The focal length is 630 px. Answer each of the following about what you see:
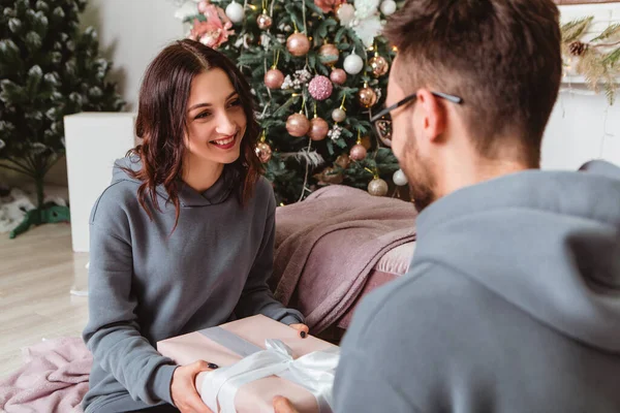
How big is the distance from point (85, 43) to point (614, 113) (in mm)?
3022

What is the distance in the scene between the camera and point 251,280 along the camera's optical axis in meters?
1.70

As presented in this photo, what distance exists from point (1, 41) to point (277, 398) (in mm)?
3301

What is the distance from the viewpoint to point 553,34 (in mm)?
739

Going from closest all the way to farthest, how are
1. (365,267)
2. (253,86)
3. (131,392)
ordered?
(131,392)
(365,267)
(253,86)

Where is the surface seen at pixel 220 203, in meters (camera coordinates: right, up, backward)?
(-0.21, 0.01, -1.52)

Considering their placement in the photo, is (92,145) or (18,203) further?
(18,203)

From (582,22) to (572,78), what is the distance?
0.84ft

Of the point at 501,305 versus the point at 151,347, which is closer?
the point at 501,305

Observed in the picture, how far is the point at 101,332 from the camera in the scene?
137 centimetres

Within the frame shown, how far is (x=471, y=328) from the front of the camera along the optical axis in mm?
586

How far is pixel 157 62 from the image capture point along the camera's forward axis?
4.65ft

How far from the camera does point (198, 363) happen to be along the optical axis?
3.87 feet

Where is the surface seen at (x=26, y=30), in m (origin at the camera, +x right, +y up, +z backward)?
(-1.64, 1.02, -3.65)

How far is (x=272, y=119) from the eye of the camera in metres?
2.80

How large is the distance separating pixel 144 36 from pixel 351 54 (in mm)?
2013

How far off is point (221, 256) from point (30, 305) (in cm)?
147

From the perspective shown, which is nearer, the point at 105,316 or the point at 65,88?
the point at 105,316

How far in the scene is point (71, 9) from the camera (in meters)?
3.84

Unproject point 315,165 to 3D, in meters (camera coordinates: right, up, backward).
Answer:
(0.03, 0.19, -2.89)

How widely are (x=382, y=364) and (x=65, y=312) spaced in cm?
223

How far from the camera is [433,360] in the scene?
1.93ft

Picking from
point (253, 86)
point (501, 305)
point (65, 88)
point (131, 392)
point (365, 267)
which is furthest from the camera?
point (65, 88)
